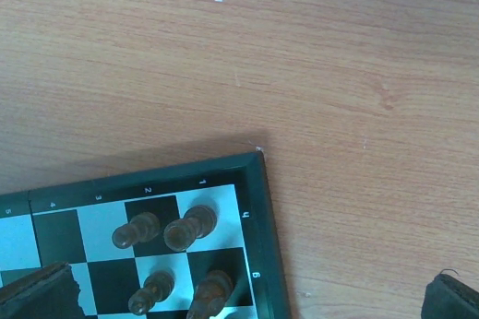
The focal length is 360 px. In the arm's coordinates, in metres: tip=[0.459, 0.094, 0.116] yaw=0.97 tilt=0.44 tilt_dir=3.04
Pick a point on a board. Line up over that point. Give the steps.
Board: at (10, 235)
Going straight down, the gripper lands at: (296, 213)
Gap right in the image ≈ -0.171 m
Gap up in the image ≈ -0.019 m
Image right, in the arm's axes = (cos(yaw), sin(yaw)) = (cos(0.97), sin(0.97)) = (0.565, 0.825)
Image up, in the arm's axes = (-sin(yaw), cos(yaw)) = (-0.825, 0.565)
Move = gap right · image right + gap up · image up = -0.171 · (0.565, 0.825) + (-0.019) · (-0.825, 0.565) = (-0.081, -0.152) m
Goal = tip + move = (0.459, 0.094) + (-0.081, -0.152) = (0.378, -0.058) m
Distance to move = √((-0.081)² + (-0.152)²) = 0.172 m
Lined up already (within 0.02 m)? 0.172 ≥ 0.02, so no
